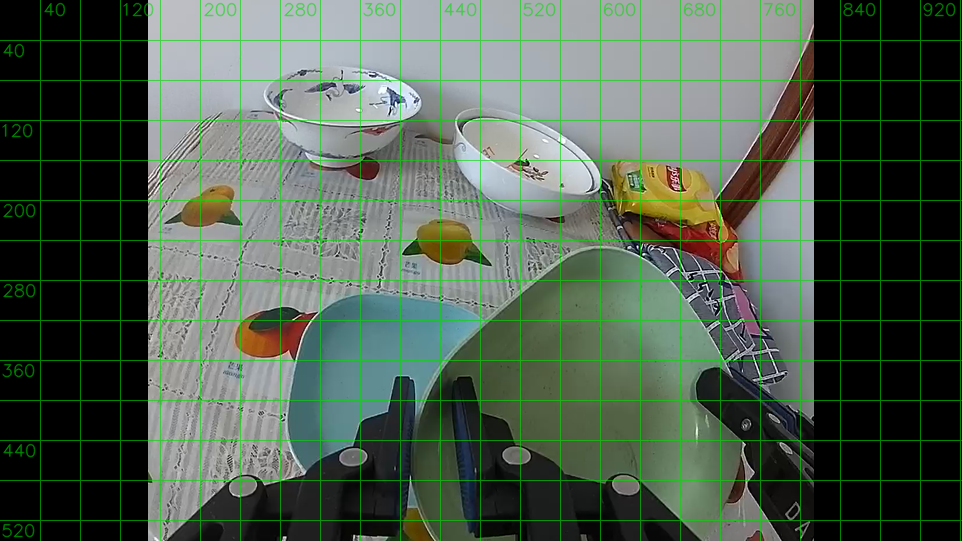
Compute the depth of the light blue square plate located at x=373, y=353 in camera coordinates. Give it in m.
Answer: 0.239 m.
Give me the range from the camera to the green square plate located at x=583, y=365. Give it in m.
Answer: 0.148 m.
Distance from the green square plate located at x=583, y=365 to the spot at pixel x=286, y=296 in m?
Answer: 0.224 m.
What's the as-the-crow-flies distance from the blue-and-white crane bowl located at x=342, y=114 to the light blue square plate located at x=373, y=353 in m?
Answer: 0.338 m.
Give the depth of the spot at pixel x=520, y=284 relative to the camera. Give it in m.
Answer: 0.354 m.
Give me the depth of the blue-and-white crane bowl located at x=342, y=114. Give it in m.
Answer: 0.417 m.
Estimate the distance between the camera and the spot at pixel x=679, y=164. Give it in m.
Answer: 0.601 m.
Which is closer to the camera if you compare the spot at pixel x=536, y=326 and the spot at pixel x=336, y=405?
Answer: The spot at pixel x=536, y=326.
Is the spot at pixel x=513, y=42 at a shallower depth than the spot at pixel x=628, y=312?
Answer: No.
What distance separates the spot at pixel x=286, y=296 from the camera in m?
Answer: 0.252 m.
